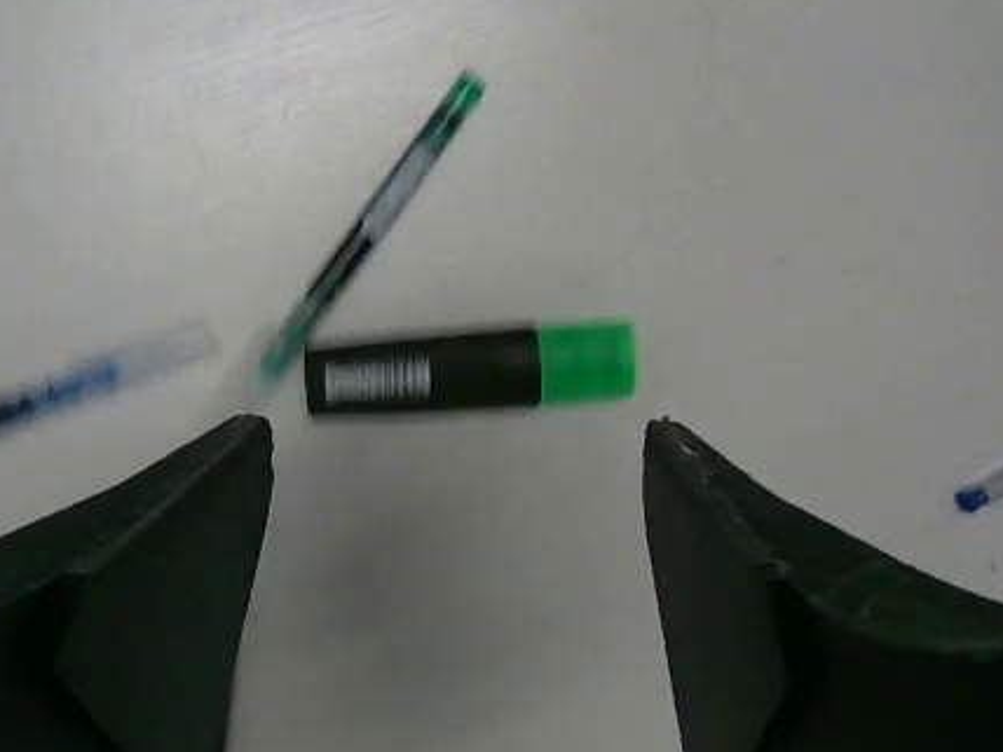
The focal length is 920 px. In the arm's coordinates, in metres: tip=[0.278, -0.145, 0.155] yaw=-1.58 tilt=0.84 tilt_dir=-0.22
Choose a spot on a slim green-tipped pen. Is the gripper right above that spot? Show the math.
Slim green-tipped pen: pixel (376, 221)
Where the gripper would land: (373, 357)
Error right in the image ≈ 0.003 m
Error up in the image ≈ 0.042 m
Image right, in the arm's axes = (cos(yaw), sin(yaw)) = (cos(-1.58), sin(-1.58)) = (-0.009, -1.000)
Image up, in the arm's axes = (-sin(yaw), cos(yaw)) = (1.000, -0.009)
Move = error right · image right + error up · image up = 0.003 · (-0.009, -1.000) + 0.042 · (1.000, -0.009) = (0.042, -0.003) m
Goal = tip + move = (0.278, -0.145) + (0.042, -0.003) = (0.320, -0.148) m
Distance to move = √(0.042² + (-0.003)²) = 0.042 m
Lined up (within 0.02 m)? 0.042 ≥ 0.02, so no
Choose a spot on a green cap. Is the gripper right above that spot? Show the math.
Green cap: pixel (589, 361)
Where the gripper would land: (373, 357)
Error right in the image ≈ 0.068 m
Error up in the image ≈ -0.002 m
Image right, in the arm's axes = (cos(yaw), sin(yaw)) = (cos(-1.58), sin(-1.58)) = (-0.009, -1.000)
Image up, in the arm's axes = (-sin(yaw), cos(yaw)) = (1.000, -0.009)
Move = error right · image right + error up · image up = 0.068 · (-0.009, -1.000) + (-0.002) · (1.000, -0.009) = (-0.003, -0.068) m
Goal = tip + move = (0.278, -0.145) + (-0.003, -0.068) = (0.275, -0.213) m
Distance to move = √((-0.003)² + (-0.068)²) = 0.068 m
Lined up (within 0.02 m)? 0.068 ≥ 0.02, so no
